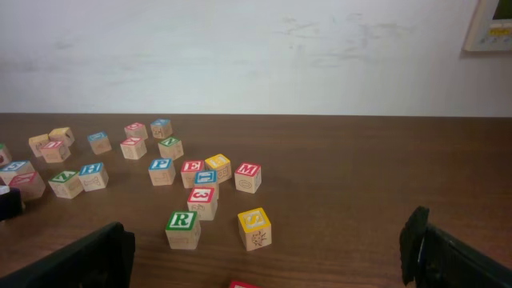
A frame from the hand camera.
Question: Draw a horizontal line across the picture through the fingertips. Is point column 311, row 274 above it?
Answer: No.

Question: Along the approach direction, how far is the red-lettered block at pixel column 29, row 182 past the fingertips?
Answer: About 0.248 m.

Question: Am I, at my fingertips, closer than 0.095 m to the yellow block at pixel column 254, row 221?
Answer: No.

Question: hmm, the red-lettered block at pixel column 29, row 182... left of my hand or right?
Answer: Left.

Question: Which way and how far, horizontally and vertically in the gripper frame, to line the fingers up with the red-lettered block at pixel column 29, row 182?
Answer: Left: 0.335 m and down: 0.140 m.

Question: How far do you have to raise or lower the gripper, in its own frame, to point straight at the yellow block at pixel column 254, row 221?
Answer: Down: 0.130 m.

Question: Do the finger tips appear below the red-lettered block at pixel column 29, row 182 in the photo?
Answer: Yes.

